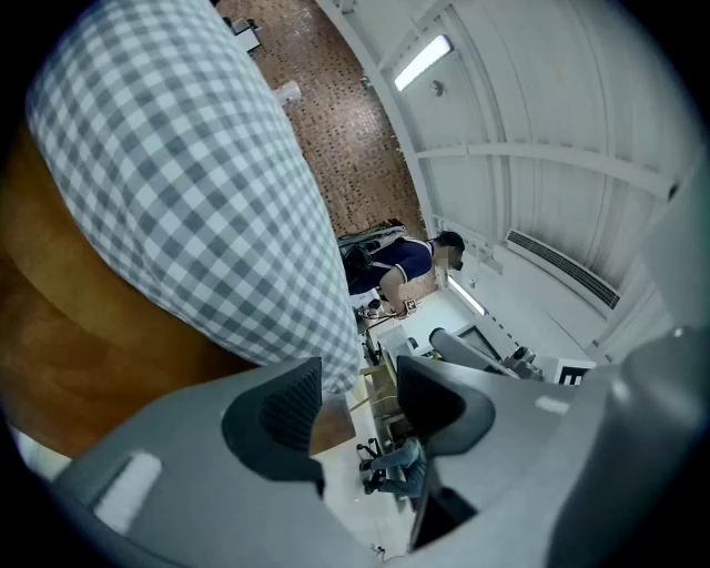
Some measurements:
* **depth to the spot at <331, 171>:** 2.58 m.
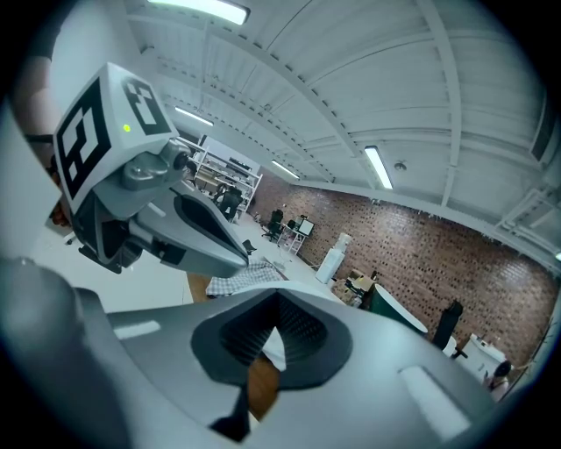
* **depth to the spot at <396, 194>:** 2.57 m.
